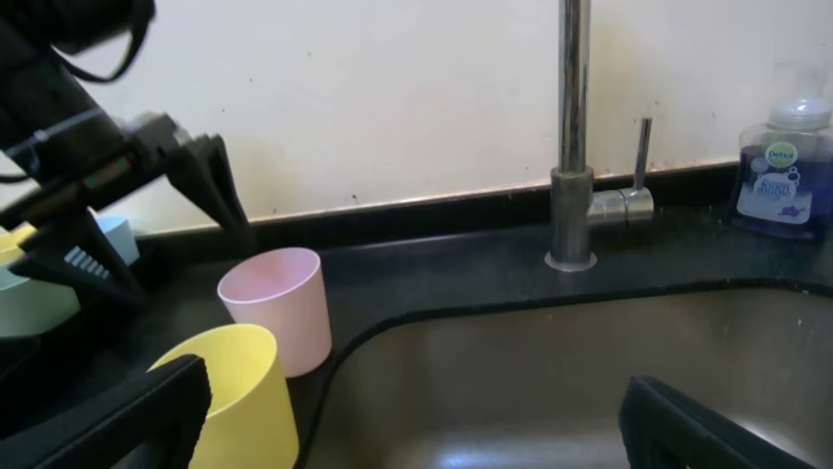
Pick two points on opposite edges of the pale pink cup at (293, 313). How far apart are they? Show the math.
Actual span ≈ 10.2 cm
Opposite edges: (256, 257), (324, 359)
Apparent span = √((324 − 256)² + (359 − 257)²) = 123 px
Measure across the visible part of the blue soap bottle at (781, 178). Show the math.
Actual span ≈ 12.7 cm
Opposite edges: (781, 100), (781, 236)
Apparent span = 236 − 100 = 136 px
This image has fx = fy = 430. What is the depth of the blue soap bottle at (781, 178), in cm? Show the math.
Distance = focal length × actual span ÷ apparent span = 430 × 12.7 ÷ 136 = 40.2 cm
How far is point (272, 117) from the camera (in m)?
0.468
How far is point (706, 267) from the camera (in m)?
0.379
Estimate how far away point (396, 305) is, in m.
0.401
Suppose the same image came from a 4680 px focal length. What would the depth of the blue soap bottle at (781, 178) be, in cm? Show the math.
Distance = focal length × actual span ÷ apparent span = 4680 × 12.7 ÷ 136 = 437.0 cm
